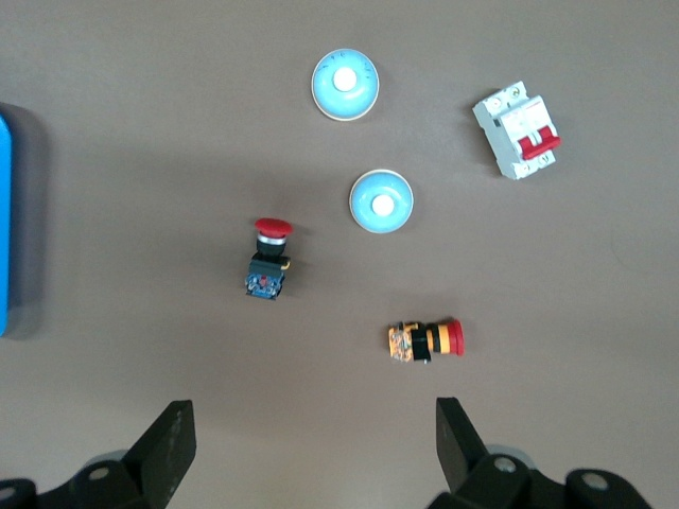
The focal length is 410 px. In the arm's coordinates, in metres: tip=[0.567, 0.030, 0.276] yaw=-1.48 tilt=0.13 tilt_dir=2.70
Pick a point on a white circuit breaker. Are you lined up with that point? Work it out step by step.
White circuit breaker: pixel (515, 121)
Where the gripper would land: (347, 252)
Error right in the image ≈ 0.142 m
Error up in the image ≈ 0.126 m
Image right, in the arm's axes = (cos(yaw), sin(yaw)) = (cos(-1.48), sin(-1.48)) = (0.091, -0.996)
Image up, in the arm's axes = (-sin(yaw), cos(yaw)) = (0.996, 0.091)
Move = error right · image right + error up · image up = 0.142 · (0.091, -0.996) + 0.126 · (0.996, 0.091) = (0.138, -0.130) m
New position = tip + move = (0.567, 0.030) + (0.138, -0.130) = (0.705, -0.100) m
Length of the move = √(0.138² + (-0.130)²) = 0.190 m
Lined up (within 0.02 m)? 0.190 ≥ 0.02, so no
